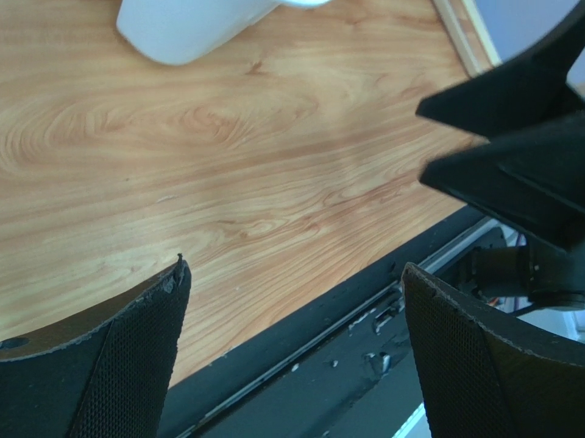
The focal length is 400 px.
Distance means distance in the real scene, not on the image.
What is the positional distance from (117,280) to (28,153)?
8.9 cm

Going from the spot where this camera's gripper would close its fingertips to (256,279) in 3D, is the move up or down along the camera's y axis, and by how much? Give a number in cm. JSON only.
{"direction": "down", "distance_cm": 2.7}

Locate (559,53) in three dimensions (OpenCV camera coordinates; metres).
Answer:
(0.161, -0.100, 0.235)

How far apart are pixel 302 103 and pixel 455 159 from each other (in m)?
0.206

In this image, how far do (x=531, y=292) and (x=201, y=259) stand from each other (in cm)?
36.0

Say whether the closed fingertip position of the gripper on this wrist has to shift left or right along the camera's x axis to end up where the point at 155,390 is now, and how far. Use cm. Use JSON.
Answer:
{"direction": "left", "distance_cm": 4.1}

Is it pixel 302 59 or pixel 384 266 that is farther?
pixel 384 266

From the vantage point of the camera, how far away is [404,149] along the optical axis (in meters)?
0.460

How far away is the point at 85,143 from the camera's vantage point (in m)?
0.246

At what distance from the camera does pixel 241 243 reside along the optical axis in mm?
305

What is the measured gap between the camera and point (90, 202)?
24.3 cm

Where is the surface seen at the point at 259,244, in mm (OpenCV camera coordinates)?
(-26, 20, 315)

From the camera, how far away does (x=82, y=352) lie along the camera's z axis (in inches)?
3.00

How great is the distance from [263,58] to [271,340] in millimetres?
240

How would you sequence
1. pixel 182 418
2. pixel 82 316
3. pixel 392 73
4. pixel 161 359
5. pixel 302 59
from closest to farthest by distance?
pixel 82 316 < pixel 161 359 < pixel 182 418 < pixel 302 59 < pixel 392 73

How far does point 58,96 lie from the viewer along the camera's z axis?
24.0 cm

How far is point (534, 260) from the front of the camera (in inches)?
16.59

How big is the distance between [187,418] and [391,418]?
0.207m

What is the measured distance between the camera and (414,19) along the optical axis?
0.517m

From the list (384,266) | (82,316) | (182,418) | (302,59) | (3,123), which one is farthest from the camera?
(384,266)

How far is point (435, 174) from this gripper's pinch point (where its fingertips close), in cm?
9.5

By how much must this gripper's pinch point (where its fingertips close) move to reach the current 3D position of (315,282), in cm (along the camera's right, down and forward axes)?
(1.9, 3.5, 19.7)

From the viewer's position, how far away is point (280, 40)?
0.362 meters

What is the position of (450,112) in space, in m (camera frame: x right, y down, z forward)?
(0.108, -0.073, 0.270)

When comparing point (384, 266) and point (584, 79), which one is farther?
point (584, 79)

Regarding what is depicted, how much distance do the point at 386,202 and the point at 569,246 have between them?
241 mm

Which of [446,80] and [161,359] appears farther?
[446,80]
